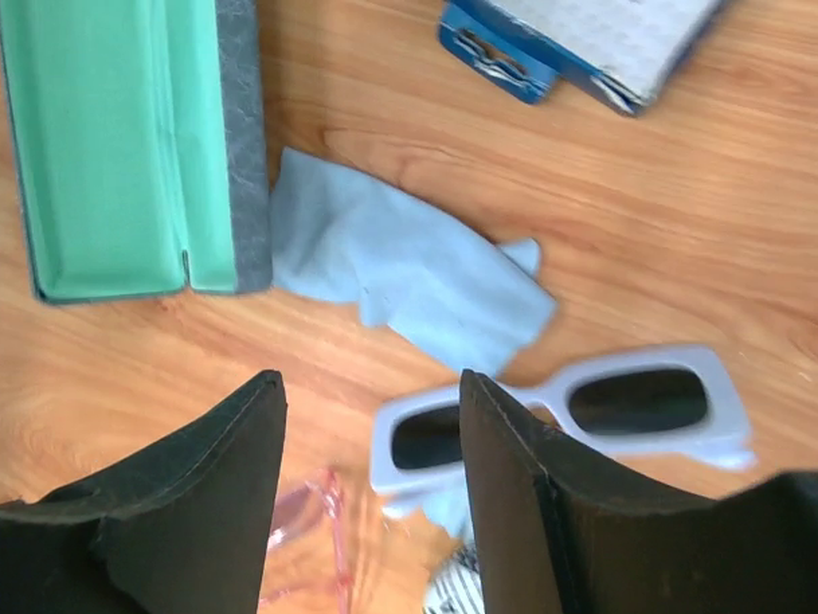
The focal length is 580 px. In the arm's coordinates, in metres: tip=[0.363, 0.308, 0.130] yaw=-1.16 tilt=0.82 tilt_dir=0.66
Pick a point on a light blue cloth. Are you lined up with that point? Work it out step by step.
Light blue cloth: pixel (375, 249)
Where the gripper would land if lowered vertically: (425, 337)
Error right in the picture ≈ -0.020 m
Error up in the picture ≈ 0.038 m
Picture right, in the arm's axes = (cos(yaw), sin(yaw)) = (cos(-1.16), sin(-1.16)) = (0.399, -0.917)
Picture up, in the arm's axes = (-sin(yaw), cos(yaw)) = (0.917, 0.399)
Move = error right × picture right + error up × picture up = -0.020 × (0.399, -0.917) + 0.038 × (0.917, 0.399) = (0.027, 0.034) m
Goal = tip + move = (0.363, 0.308) + (0.027, 0.034) = (0.390, 0.342) m
Distance to move = √(0.027² + 0.034²) = 0.043 m
Lined up (within 0.02 m)? 0.043 ≥ 0.02, so no
